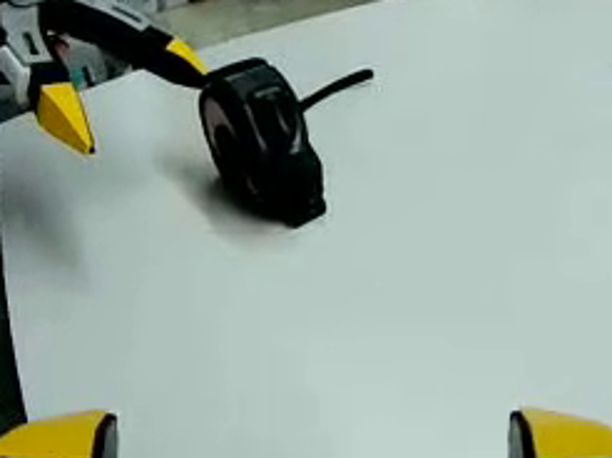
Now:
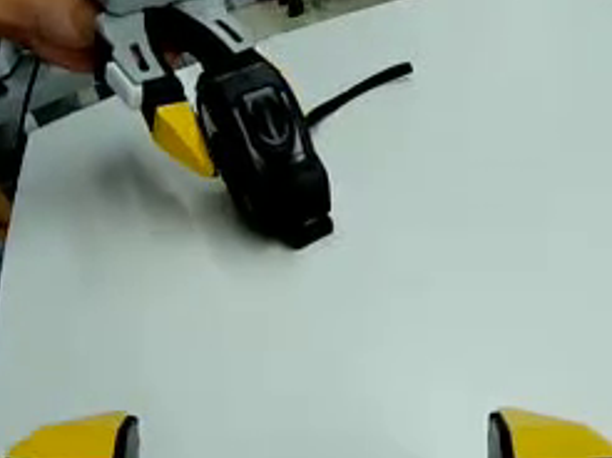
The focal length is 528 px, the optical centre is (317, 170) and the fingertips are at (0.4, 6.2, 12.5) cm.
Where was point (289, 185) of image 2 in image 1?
[290, 172]
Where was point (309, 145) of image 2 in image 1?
[306, 138]
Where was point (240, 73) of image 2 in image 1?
[247, 74]
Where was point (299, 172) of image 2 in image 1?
[299, 161]
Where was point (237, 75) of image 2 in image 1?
[245, 76]
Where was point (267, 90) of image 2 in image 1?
[274, 89]
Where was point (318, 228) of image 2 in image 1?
[315, 209]
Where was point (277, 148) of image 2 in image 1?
[284, 138]
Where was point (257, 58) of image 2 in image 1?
[260, 61]
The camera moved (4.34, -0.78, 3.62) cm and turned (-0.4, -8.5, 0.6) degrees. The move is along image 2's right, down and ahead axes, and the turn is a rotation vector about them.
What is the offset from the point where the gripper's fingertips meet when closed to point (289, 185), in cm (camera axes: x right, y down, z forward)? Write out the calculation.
Match in image 1: (290, 172)
Lens distortion: small
Corrected for the turn = (290, 172) rotated by (0.4, 8.5, -0.6) degrees = (369, 168)
Disparity in x = 369 - 289 = 80 px
Pixels from centre = 369 - 317 = 52 px
Depth = (focal length × move right - pixels from centre × move ahead) / disparity = (528 × 4.34 - 52 × 3.62) / 80 = (2291.52 - 188.24) / 80 = 2103.28 / 80 = 26.3 cm
Right of the camera = (x - centre x) × depth / focal length = (289 - 317) × 26.3 / 528 = -1.4 cm
Down from the camera = (y - centre y) × depth / focal length = (185 - 170) × 26.3 / 528 = 0.7 cm
Offset = (right, down, depth) - fingertips = (-1.4, 0.7, 26.3) - (0.4, 6.2, 12.5) = (-1.8, -5.5, 13.8) cm
Between the fingers? no
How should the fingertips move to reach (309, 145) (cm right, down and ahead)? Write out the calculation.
Match in image 1: (306, 138)
Lens distortion: small
Corrected for the turn = (306, 138) rotated by (0.4, 8.5, -0.6) degrees = (384, 134)
Disparity in x = 384 - 309 = 75 px
Pixels from centre = 384 - 317 = 67 px
Depth = (focal length × move right - pixels from centre × move ahead) / disparity = (528 × 4.34 - 67 × 3.62) / 75 = (2291.52 - 242.54) / 75 = 2048.98 / 75 = 27.3 cm
Right of the camera = (x - centre x) × depth / focal length = (309 - 317) × 27.3 / 528 = -0.4 cm
Down from the camera = (y - centre y) × depth / focal length = (145 - 170) × 27.3 / 528 = -1.3 cm
Offset = (right, down, depth) - fingertips = (-0.4, -1.3, 27.3) - (0.4, 6.2, 12.5) = (-0.8, -7.5, 14.8) cm
Between the fingers? no
